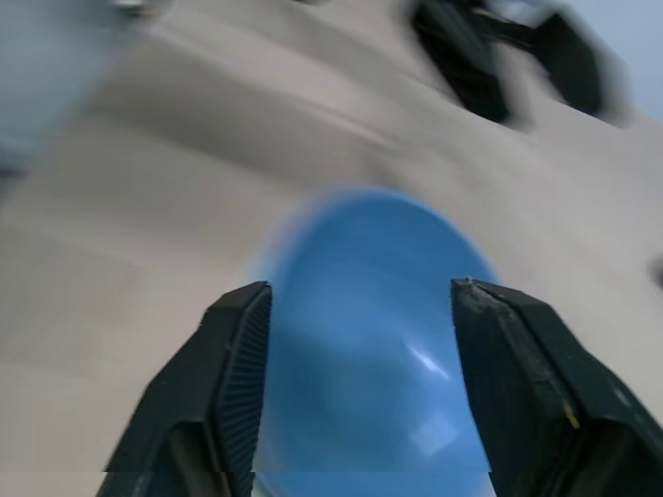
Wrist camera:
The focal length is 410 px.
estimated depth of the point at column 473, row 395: 8.5 centimetres.
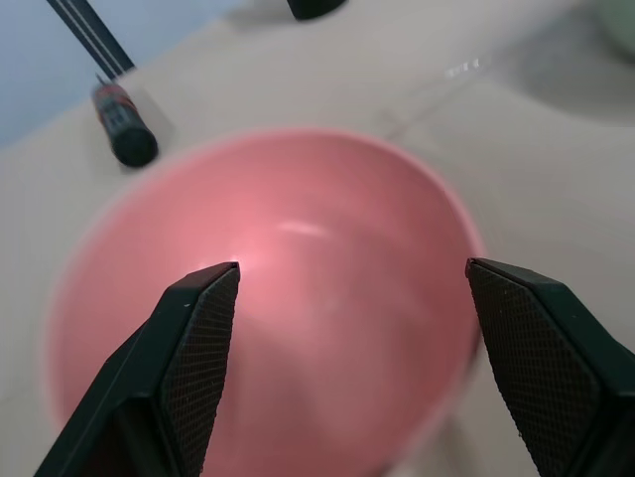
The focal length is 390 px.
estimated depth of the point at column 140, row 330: 6.8 centimetres.
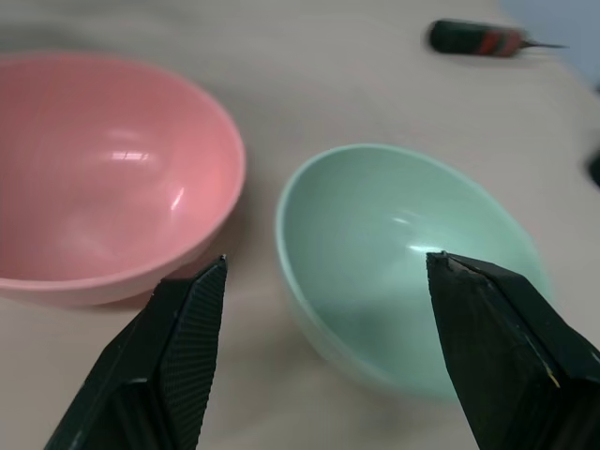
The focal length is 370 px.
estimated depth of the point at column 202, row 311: 7.9 centimetres.
